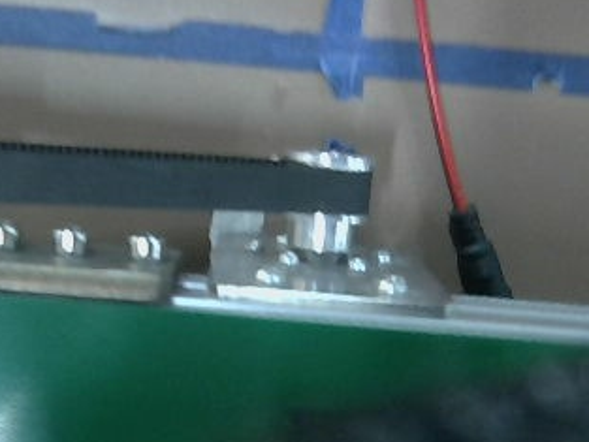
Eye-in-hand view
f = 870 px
What's the range from the camera to point [544, 162]? (in inches) A rough figure will do. Spell it out.
nine inches

Find the distance between point [354, 213] and the camera. (in inches) A rough figure will do. Spell it out.
eight inches

Judge whether point [209, 363] lies more than 10 inches away from the camera.
no

How far is point [162, 407] from where the picture was taken? (in inches) A rough figure will do. Spell it out.
seven inches

In this picture, how far from the camera is point [375, 418]? (in inches) A rough figure will do. Spell it out.
six inches

From the camera, how far is point [260, 315]? (in inches) A rough figure will do. Spell it out.
seven inches

